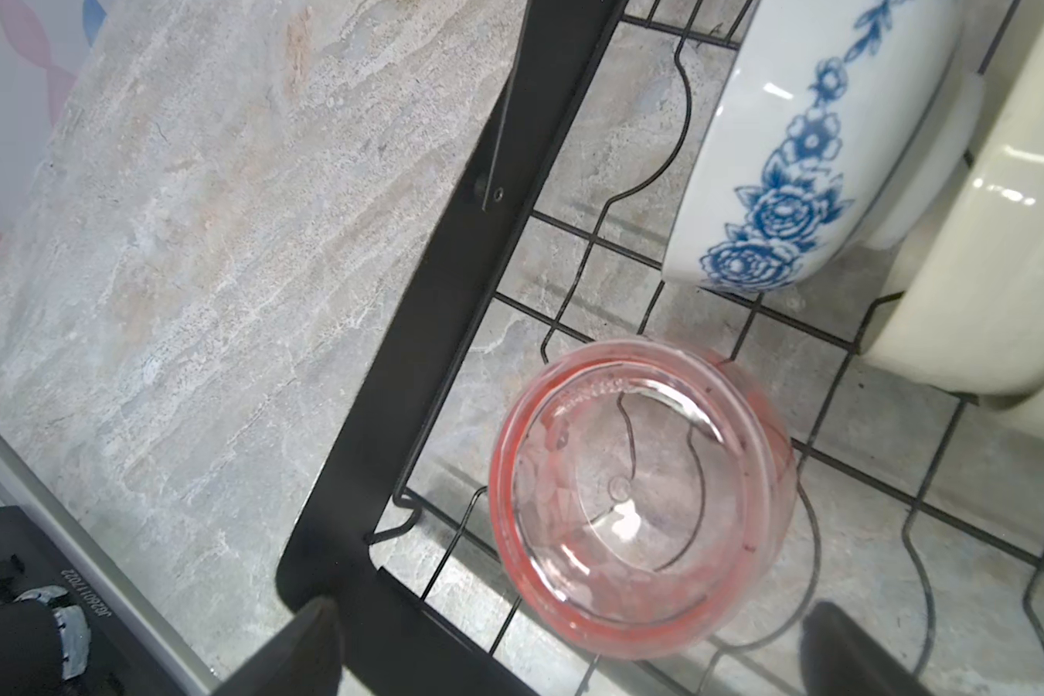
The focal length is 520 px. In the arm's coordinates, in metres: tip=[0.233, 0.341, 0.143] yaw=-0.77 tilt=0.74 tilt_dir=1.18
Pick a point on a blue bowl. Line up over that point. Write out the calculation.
Blue bowl: at (817, 110)
Spot straight below the gripper: (589, 605)
Error right in the picture ≈ 0.052 m
Error up in the picture ≈ 0.096 m
Picture right, in the arm's axes = (cos(yaw), sin(yaw)) = (cos(-0.77), sin(-0.77)) = (0.718, -0.696)
Picture up, in the arm's axes = (-sin(yaw), cos(yaw)) = (0.696, 0.718)
Move = error right · picture right + error up · picture up = 0.052 · (0.718, -0.696) + 0.096 · (0.696, 0.718) = (0.104, 0.033) m
Target = tip + move = (0.233, 0.341) + (0.104, 0.033) = (0.337, 0.374) m
Length of the move = √(0.104² + 0.033²) = 0.109 m
Already lined up (within 0.02 m)? 0.109 ≥ 0.02, so no
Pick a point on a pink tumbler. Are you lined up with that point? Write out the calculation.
Pink tumbler: at (641, 496)
Spot straight below the gripper: (589, 605)
Error right in the picture ≈ 0.011 m
Error up in the picture ≈ 0.020 m
Picture right, in the arm's axes = (cos(yaw), sin(yaw)) = (cos(-0.77), sin(-0.77)) = (0.718, -0.696)
Picture up, in the arm's axes = (-sin(yaw), cos(yaw)) = (0.696, 0.718)
Move = error right · picture right + error up · picture up = 0.011 · (0.718, -0.696) + 0.020 · (0.696, 0.718) = (0.022, 0.007) m
Target = tip + move = (0.233, 0.341) + (0.022, 0.007) = (0.255, 0.348) m
Length of the move = √(0.022² + 0.007²) = 0.023 m
Lined up (within 0.02 m)? 0.023 ≥ 0.02, so no
